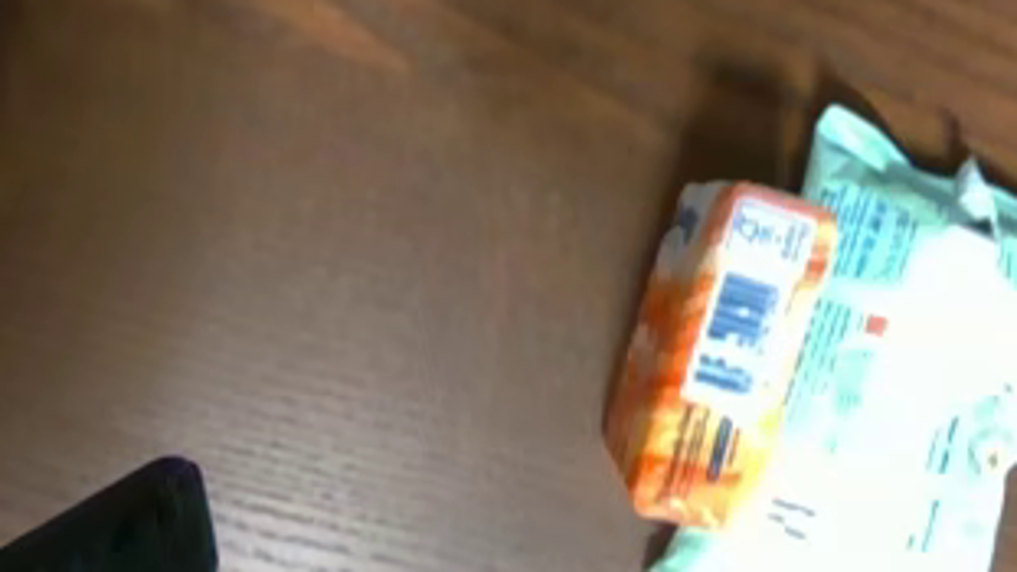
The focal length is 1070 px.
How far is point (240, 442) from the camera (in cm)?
26.6
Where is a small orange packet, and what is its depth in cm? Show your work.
Pixel: (747, 246)
Edge pixels: (663, 518), (764, 186)
Span in pixels = √((764 − 663)² + (518 − 186)²) = 347 px
Real span ≈ 7.5 cm
Depth = focal length × real span ÷ span in pixels = 1070 × 7.5 ÷ 347 = 23.1 cm
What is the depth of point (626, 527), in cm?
27.7
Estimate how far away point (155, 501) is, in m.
0.09
